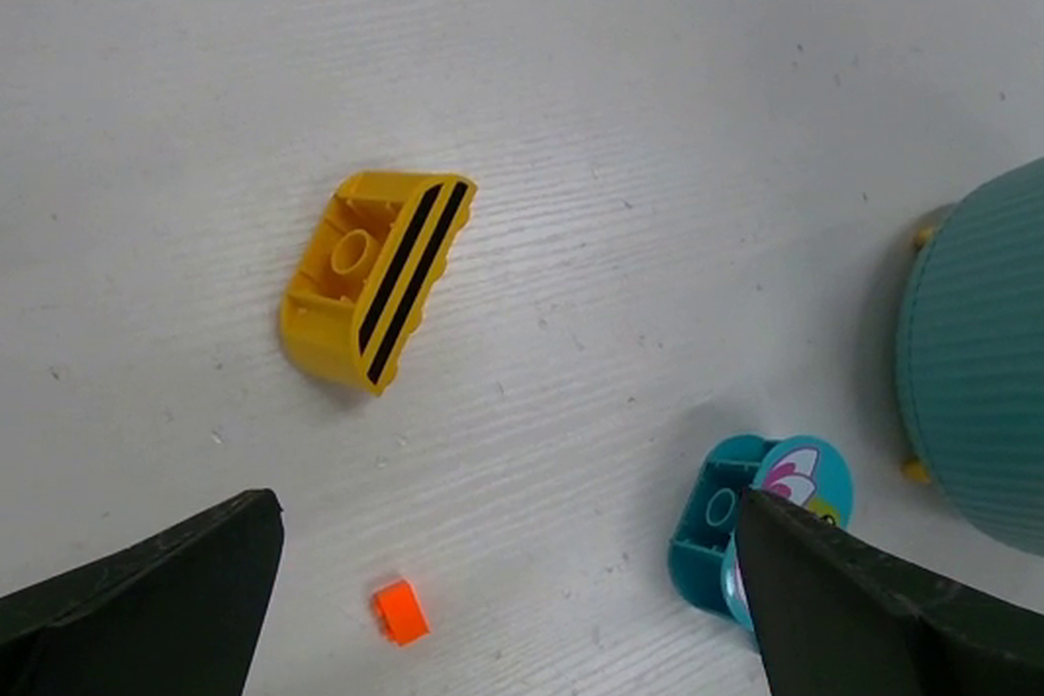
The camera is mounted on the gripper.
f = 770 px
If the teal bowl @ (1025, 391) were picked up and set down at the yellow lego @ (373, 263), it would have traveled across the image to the left.
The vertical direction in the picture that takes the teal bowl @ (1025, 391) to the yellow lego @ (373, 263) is up.
